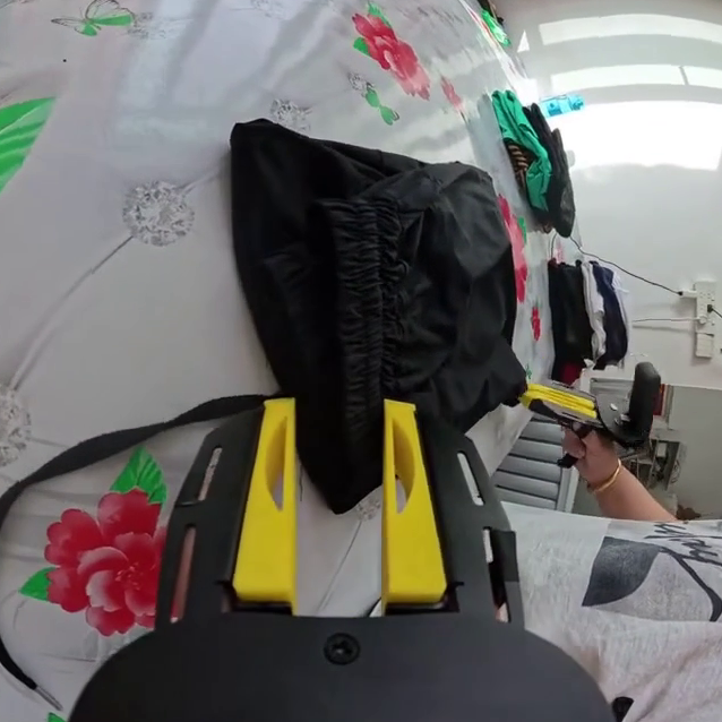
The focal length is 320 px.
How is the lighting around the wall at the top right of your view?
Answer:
It is very bright, with strong light washing out part of the white wall.
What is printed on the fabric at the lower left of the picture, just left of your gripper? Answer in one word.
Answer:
Flower
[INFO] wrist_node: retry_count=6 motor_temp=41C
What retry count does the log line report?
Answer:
6 retries
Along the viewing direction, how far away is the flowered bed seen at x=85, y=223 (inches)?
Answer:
The flowered bed seen at x=85, y=223 sits about 5 inches away.
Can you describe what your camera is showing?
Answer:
Your gripper with yellow fingers is at a black garment with a gathered elastic band on a white floral-patterned surface, while a person on the right holds another yellow-fingered gripper and folded clothes sit in the background.
